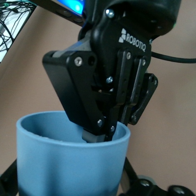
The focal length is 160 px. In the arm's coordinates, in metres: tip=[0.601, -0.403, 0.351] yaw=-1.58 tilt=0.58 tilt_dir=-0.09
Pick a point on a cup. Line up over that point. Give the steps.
Cup: at (70, 163)
Going straight down, the gripper lands at: (73, 159)
Gap right in the picture ≈ -0.001 m
Gap up in the picture ≈ -0.012 m
Picture right, in the arm's axes = (cos(yaw), sin(yaw)) = (cos(-1.58), sin(-1.58)) = (-0.009, -1.000)
Picture up, in the arm's axes = (-sin(yaw), cos(yaw)) = (1.000, -0.009)
Move = gap right × picture right + gap up × picture up = -0.001 × (-0.009, -1.000) + (-0.012) × (1.000, -0.009) = (-0.012, 0.001) m
New position = tip + move = (0.601, -0.403) + (-0.012, 0.001) = (0.589, -0.402) m
Length of the move = √((-0.012)² + 0.001²) = 0.012 m
Already lined up (within 0.02 m)? 0.012 < 0.02, so yes
